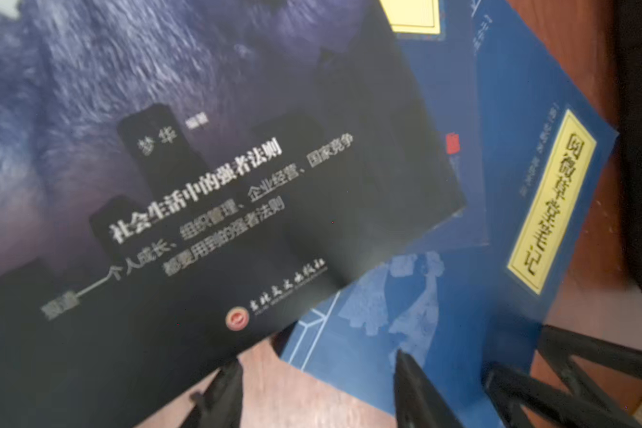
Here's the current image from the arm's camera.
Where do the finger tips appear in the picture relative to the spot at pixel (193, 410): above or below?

In the picture, the finger tips are above the spot at pixel (193, 410).

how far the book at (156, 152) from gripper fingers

Something like 7.6cm.

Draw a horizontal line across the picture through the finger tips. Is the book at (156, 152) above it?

Yes.

